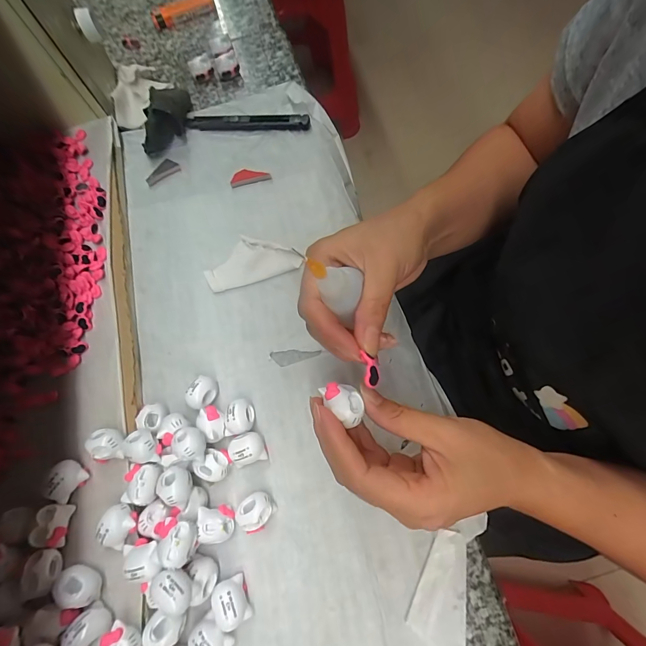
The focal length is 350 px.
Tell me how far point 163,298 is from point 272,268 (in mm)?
99

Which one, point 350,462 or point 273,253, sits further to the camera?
point 273,253

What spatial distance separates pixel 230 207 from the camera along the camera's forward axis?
333 millimetres

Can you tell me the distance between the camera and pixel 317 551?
0.773 ft

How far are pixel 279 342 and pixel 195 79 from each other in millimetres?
323

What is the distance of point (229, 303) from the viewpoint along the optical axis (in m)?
0.300

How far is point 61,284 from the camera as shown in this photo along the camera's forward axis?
28.9 centimetres

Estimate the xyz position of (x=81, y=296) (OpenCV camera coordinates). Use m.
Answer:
(-0.200, -0.022, 0.290)

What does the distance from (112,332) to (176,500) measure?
143mm

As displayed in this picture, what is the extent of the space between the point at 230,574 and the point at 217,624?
0.084 feet

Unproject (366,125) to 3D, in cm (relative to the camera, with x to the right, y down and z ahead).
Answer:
(17.6, -80.2, 141.6)

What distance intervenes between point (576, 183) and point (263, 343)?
23.9 centimetres

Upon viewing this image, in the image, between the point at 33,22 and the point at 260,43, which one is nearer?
the point at 33,22

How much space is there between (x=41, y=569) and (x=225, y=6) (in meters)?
0.601

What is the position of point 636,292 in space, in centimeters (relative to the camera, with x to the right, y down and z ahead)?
(16.6, -1.6, 18.5)

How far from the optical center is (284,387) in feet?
0.891

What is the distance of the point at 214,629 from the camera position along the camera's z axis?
0.701ft

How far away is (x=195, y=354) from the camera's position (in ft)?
0.942

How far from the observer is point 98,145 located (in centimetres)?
34.5

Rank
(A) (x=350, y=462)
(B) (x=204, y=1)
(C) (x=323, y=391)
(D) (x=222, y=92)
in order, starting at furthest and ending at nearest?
(B) (x=204, y=1) → (D) (x=222, y=92) → (C) (x=323, y=391) → (A) (x=350, y=462)

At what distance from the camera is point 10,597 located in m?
0.210

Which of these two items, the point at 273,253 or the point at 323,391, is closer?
the point at 323,391

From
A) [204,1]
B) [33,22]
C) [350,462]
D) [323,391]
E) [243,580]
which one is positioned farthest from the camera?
[204,1]
